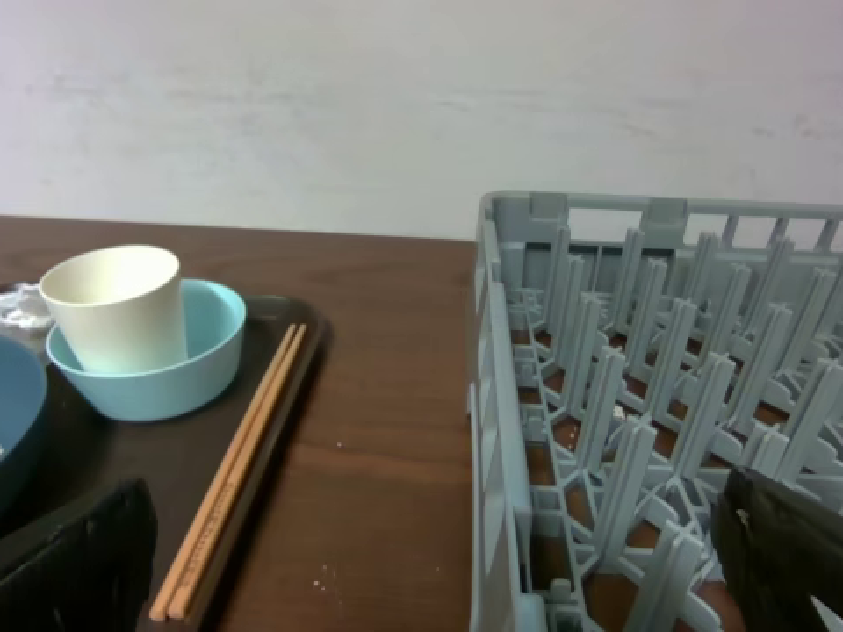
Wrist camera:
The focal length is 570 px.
### Do you need to move left to be aligned with the black tray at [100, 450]?
A: No B: Yes
B: Yes

### how far in front of the tool tip is the black tray, along the approach
A: 19.7 cm B: 11.3 cm
A: 19.7 cm

### The white cup — how far ahead of the fingertips along the approach axis?
A: 13.7 cm B: 26.4 cm
B: 26.4 cm

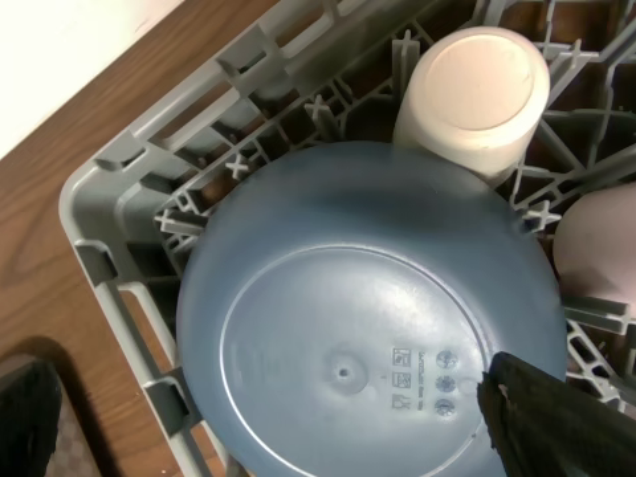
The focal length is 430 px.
### Do you need to move left to be aligned with the pink cup?
A: No B: Yes
A: No

### how far in front of the tool tip is the pink cup, along the approach
A: 42.6 cm B: 91.5 cm C: 9.2 cm D: 19.8 cm
C: 9.2 cm

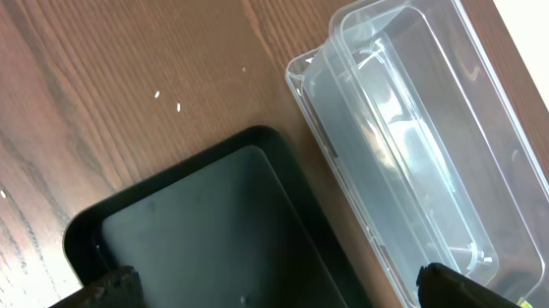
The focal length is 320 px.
### Do you need to move left to be aligned with the matte black tray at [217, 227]?
A: No B: Yes
B: Yes

### how far in front of the tool tip is the matte black tray, along the approach
A: 32.6 cm B: 16.8 cm C: 63.4 cm D: 8.7 cm
B: 16.8 cm

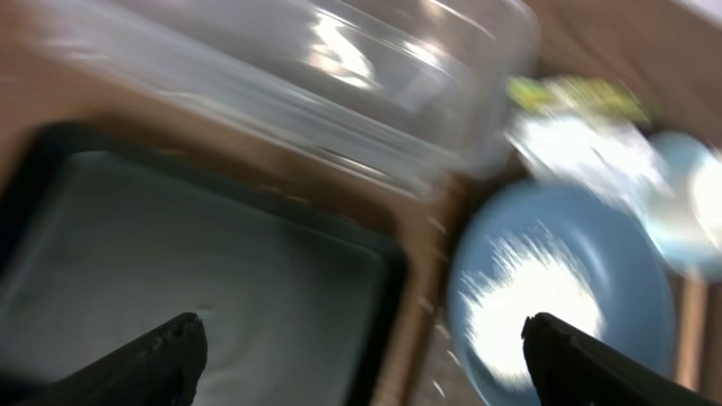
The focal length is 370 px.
### Do you need to move left to be aligned with the matte black tray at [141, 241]?
A: Yes B: No
A: Yes

### how far in front of the tool tip is the small light-blue bowl at [602, 236], along the approach
A: 20.7 cm B: 9.8 cm C: 14.2 cm
A: 20.7 cm

